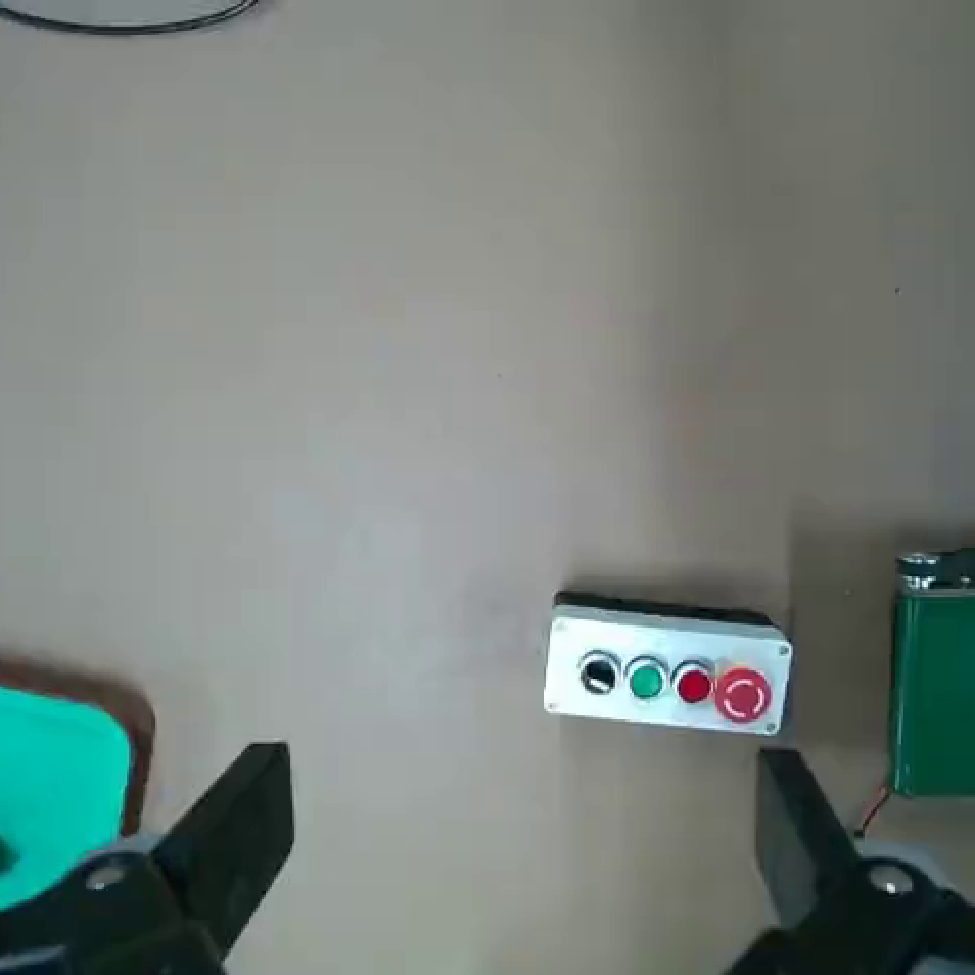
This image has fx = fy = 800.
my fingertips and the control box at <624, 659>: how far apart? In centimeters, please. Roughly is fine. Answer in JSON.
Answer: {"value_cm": 41}
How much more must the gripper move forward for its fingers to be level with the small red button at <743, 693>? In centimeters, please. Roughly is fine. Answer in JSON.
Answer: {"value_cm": 37}
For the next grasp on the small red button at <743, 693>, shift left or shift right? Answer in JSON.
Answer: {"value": "right"}
